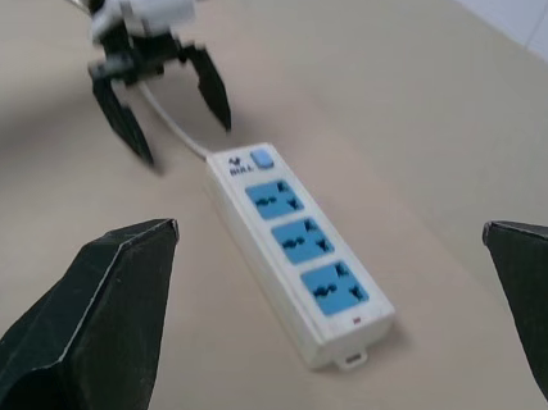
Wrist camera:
Question: I need the actual distance from the surface at 123,50 to the surface at 408,136, not the on-screen one. Tell me briefly.
Answer: Roughly 29.2 centimeters.

Question: Quick one: depth of the surface at 73,167? Answer in a sentence.
Answer: That's 40.4 centimeters.

Question: need distance the surface at 254,226 to the surface at 208,131
Tell me briefly.
Answer: Straight line: 15.3 centimeters.

Question: What's the camera's distance to the surface at 208,131? Answer in a sentence.
Answer: It's about 46.6 centimeters away.

Question: Give an estimate of the distance between the surface at 498,254 and the surface at 73,167. Answer in a sentence.
Answer: It's about 36.9 centimeters.

